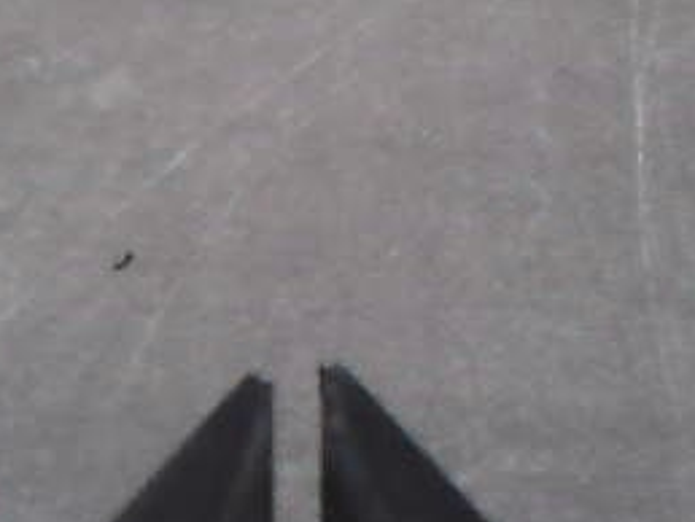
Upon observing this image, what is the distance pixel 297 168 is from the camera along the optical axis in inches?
13.73

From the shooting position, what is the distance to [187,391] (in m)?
0.28

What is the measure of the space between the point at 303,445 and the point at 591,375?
7.1cm

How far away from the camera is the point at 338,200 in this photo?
0.34 metres

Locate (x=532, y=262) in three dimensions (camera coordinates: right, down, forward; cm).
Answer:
(4.8, 0.0, 32.2)

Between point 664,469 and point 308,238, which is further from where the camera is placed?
point 308,238

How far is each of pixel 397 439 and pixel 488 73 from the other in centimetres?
29.5

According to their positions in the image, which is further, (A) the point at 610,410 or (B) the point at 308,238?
(B) the point at 308,238

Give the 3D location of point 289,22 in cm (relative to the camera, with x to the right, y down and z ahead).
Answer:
(-2.0, -8.2, 41.4)

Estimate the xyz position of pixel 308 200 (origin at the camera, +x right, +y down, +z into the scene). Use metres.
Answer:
(-0.011, -0.017, 0.338)

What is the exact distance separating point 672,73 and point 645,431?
0.524ft

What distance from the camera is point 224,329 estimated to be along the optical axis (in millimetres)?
297

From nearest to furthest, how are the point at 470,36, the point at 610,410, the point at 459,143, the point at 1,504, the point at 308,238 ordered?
the point at 1,504 < the point at 610,410 < the point at 308,238 < the point at 459,143 < the point at 470,36

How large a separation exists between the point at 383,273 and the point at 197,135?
7.9 cm

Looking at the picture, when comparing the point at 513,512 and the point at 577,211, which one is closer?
the point at 513,512

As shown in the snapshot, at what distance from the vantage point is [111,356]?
0.29m

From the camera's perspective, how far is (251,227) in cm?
32.7

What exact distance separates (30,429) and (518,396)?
4.32 inches

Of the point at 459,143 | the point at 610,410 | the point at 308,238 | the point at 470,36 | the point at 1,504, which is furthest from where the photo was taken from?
the point at 470,36

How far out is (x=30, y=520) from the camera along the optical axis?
25.2cm

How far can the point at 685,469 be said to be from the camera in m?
0.27

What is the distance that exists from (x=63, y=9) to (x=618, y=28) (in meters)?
0.19

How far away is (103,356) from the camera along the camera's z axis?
0.943 ft
